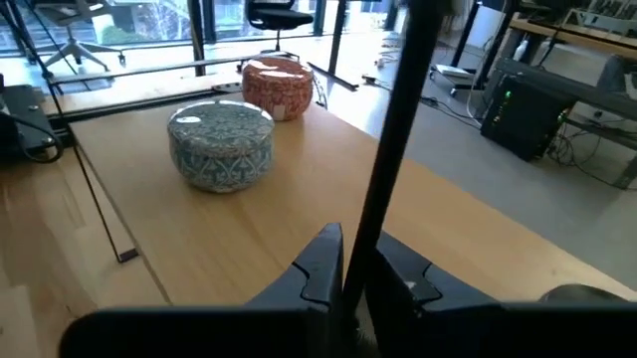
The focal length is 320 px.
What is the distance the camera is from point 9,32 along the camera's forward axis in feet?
8.451

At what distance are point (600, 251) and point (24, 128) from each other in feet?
7.690

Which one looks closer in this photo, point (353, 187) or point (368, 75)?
point (353, 187)

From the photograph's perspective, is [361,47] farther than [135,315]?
Yes

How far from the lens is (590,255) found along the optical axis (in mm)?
1686

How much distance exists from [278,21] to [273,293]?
314.3cm

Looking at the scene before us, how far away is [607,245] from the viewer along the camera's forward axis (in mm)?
1770

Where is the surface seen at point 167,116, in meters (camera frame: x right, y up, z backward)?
(-0.129, 0.050, -0.263)

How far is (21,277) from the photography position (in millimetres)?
288

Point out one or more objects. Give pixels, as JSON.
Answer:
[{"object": "black candle stick holder", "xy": [383, 158]}]

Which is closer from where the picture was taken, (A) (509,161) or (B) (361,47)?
(A) (509,161)

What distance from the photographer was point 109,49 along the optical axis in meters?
2.796

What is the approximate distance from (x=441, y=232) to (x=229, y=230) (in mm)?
128

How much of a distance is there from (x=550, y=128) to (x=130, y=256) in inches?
105.05

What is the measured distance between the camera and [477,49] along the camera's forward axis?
3427 millimetres

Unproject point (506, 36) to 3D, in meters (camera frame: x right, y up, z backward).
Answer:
(1.567, 1.226, -2.757)

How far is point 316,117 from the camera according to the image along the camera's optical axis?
29.8cm

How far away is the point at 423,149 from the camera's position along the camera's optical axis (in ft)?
7.594
